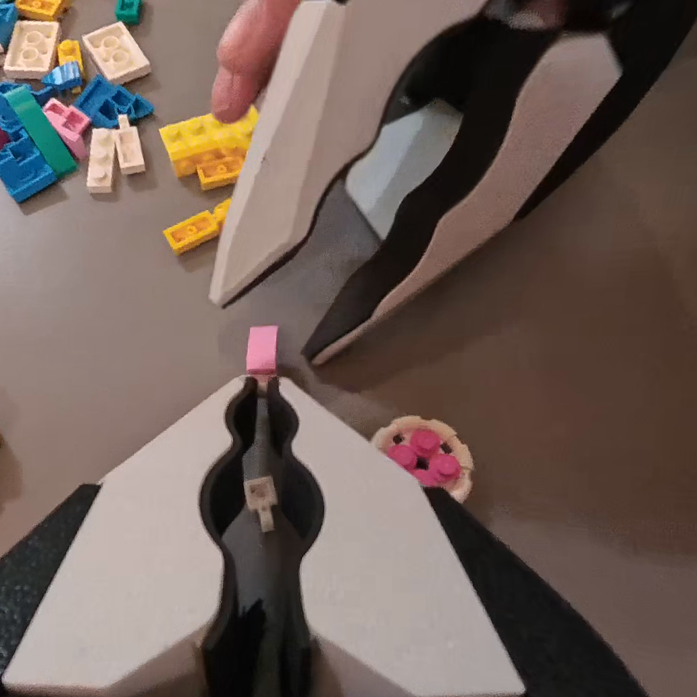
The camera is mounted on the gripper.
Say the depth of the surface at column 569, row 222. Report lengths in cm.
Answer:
20.2cm
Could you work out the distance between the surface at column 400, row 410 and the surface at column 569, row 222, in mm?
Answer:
89mm
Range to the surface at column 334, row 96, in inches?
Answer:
4.8in
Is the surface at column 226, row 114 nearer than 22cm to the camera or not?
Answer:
yes
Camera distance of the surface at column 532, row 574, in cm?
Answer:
8.0cm
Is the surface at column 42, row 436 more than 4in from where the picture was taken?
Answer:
yes
